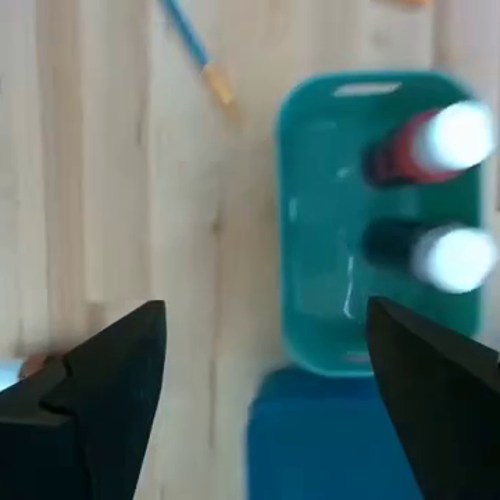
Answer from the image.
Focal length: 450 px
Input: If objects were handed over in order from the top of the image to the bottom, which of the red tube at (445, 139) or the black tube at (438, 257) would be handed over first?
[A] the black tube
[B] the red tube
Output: B
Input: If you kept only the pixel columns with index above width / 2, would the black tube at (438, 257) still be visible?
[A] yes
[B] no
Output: A
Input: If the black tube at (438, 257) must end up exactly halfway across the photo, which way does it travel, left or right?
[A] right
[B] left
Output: B
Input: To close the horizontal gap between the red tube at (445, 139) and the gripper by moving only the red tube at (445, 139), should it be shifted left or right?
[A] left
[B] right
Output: A
